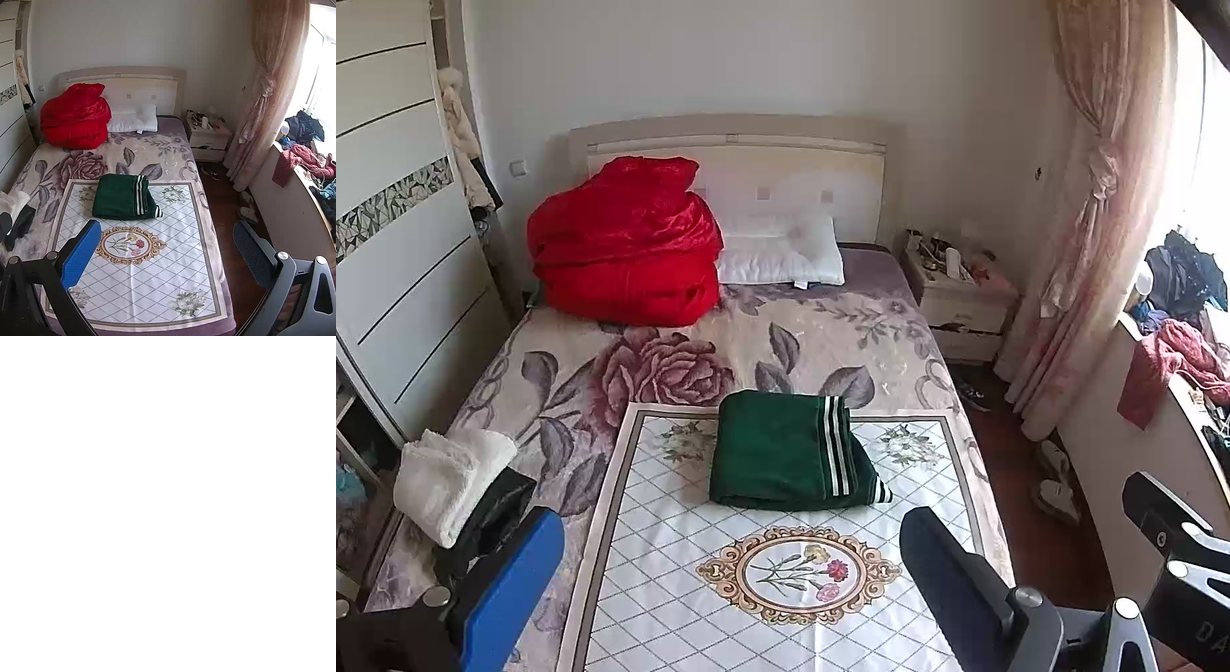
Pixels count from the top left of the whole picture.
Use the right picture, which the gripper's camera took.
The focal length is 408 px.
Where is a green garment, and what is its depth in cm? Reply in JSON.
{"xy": [786, 454], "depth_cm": 67.0}
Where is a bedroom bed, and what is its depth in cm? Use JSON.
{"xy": [860, 317], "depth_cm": 123.6}
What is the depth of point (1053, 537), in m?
1.219
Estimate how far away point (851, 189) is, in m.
1.463
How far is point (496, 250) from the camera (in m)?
1.846
